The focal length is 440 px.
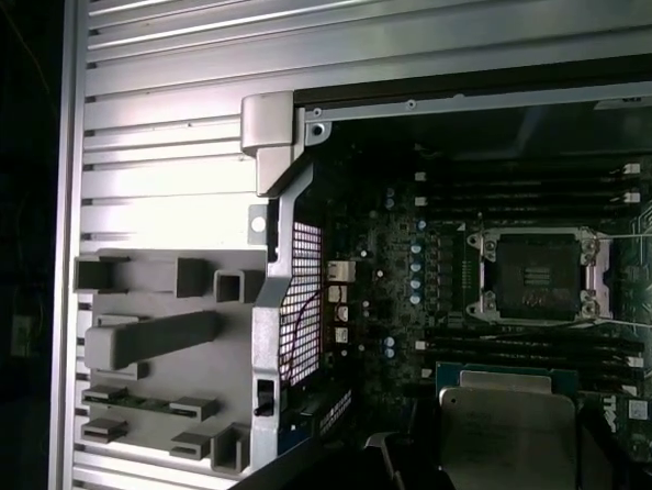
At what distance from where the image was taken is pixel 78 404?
46.1 cm

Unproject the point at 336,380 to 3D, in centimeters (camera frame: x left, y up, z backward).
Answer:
(-0.8, -10.5, -33.5)

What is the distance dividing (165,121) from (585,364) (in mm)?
431

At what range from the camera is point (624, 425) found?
11.46 inches

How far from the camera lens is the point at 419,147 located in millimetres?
303

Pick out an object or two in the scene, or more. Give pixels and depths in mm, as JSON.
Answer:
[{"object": "cpu", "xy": [505, 443], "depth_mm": 150}]

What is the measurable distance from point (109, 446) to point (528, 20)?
55.4 cm

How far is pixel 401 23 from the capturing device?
1.225ft

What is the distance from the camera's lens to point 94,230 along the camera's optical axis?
0.471 m

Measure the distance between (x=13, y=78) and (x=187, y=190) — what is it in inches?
66.34

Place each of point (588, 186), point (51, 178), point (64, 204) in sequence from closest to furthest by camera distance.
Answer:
point (588, 186)
point (64, 204)
point (51, 178)

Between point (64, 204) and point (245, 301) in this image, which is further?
point (64, 204)

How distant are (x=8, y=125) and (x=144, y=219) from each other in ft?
5.347

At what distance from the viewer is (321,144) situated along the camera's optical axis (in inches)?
8.92

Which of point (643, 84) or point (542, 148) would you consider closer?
point (643, 84)

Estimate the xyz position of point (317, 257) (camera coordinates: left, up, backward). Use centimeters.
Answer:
(0.6, -0.9, -31.9)

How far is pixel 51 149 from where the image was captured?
157.3cm

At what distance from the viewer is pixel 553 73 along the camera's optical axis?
188 millimetres
